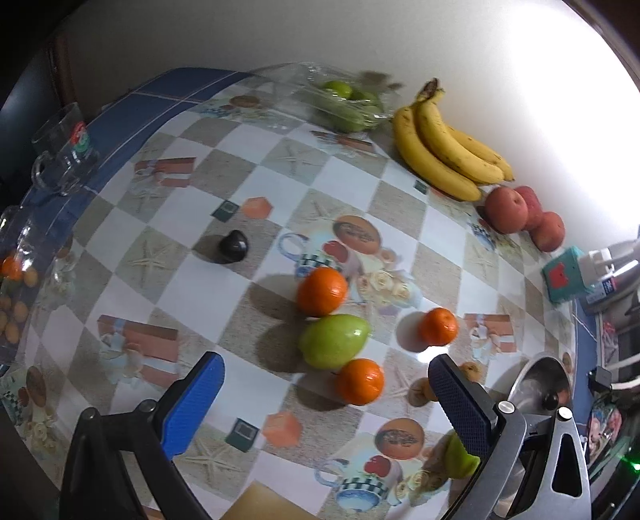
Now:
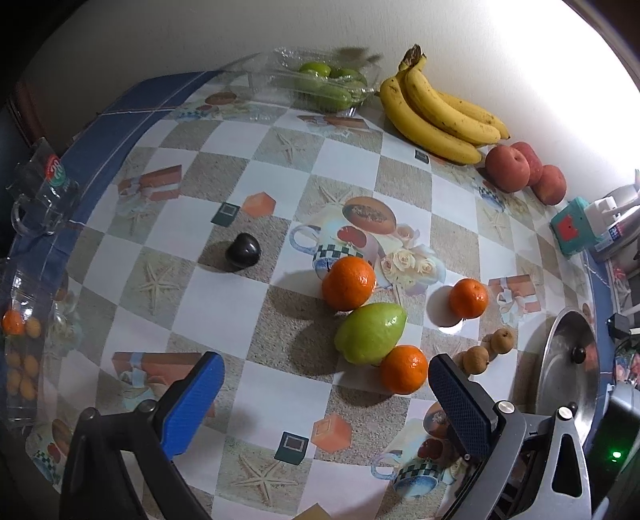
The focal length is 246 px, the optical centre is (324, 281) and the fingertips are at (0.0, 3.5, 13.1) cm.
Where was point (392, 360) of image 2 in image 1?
[350, 370]
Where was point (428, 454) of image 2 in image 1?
[374, 470]
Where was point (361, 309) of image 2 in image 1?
[328, 317]
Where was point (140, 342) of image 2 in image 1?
[126, 310]
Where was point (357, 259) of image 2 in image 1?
[333, 271]
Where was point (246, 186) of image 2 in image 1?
[249, 188]
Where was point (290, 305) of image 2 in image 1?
[266, 303]
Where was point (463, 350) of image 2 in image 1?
[425, 376]
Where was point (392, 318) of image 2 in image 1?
[354, 330]
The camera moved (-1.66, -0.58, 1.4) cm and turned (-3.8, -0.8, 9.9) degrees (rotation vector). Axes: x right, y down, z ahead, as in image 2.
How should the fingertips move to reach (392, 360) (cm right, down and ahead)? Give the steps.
In image 1: (350, 370)
Lens distortion: too large to triangulate
Depth by eye ≈ 15.7 cm
Right of the camera ≈ 4.6 cm
Down from the camera ≈ 5.3 cm
From the fingertips = (right, down, depth) − fingertips = (4.6, 5.3, 15.7) − (0.0, 3.5, 13.1) = (4.6, 1.8, 2.6) cm
If I closed now, would that point be between the fingertips? no
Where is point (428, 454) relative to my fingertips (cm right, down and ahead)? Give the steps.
In image 1: (374, 470)
Lens distortion: too large to triangulate
Depth by eye ≈ 15.7 cm
Right of the camera ≈ 8.8 cm
Down from the camera ≈ 14.6 cm
From the fingertips = (right, down, depth) − fingertips = (8.8, 14.6, 15.7) − (0.0, 3.5, 13.1) = (8.8, 11.1, 2.6) cm
If I closed now, would that point be between the fingertips? no
